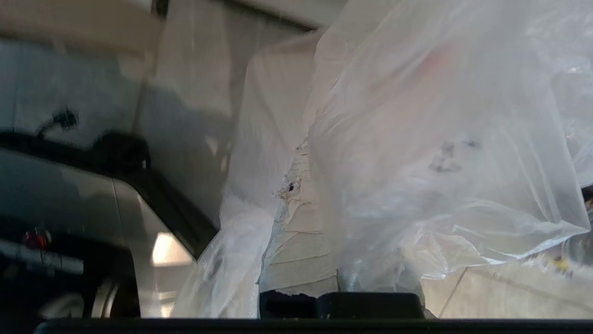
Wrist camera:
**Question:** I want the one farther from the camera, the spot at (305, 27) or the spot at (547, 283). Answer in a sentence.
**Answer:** I'd go with the spot at (547, 283).

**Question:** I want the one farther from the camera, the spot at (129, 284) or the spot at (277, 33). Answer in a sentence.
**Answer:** I'd go with the spot at (277, 33).

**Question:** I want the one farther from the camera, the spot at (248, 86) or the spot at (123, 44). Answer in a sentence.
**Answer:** I'd go with the spot at (248, 86).

